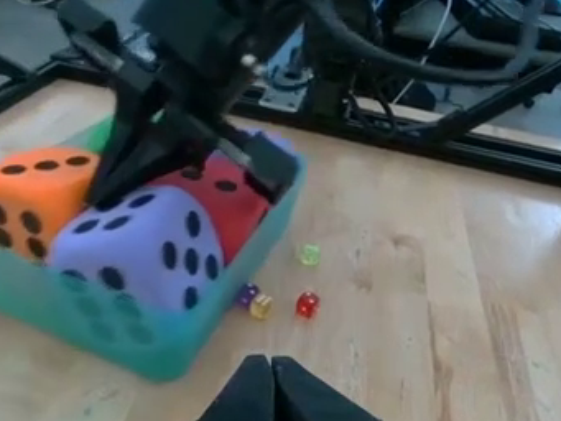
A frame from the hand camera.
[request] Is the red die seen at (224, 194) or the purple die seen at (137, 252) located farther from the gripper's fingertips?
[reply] the red die
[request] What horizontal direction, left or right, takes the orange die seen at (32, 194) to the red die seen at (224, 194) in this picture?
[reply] right
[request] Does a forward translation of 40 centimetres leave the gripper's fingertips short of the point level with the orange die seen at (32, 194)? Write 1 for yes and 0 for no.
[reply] 0
